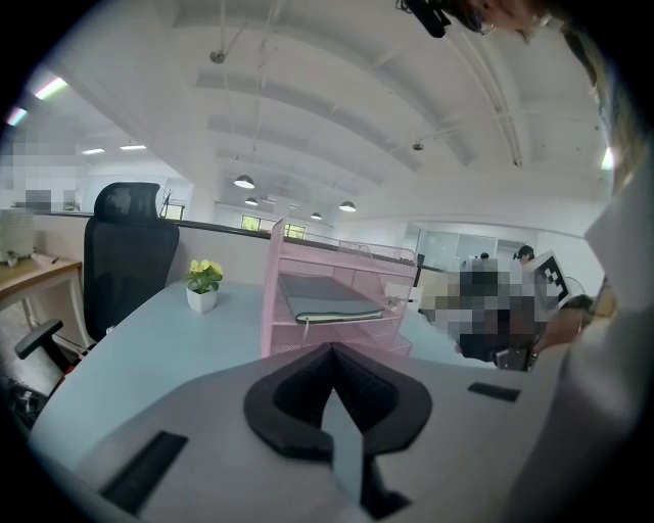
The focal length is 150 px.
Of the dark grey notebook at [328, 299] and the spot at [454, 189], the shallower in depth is the dark grey notebook at [328, 299].
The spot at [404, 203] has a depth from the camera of 3.8 metres.
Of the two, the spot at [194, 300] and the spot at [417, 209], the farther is the spot at [417, 209].
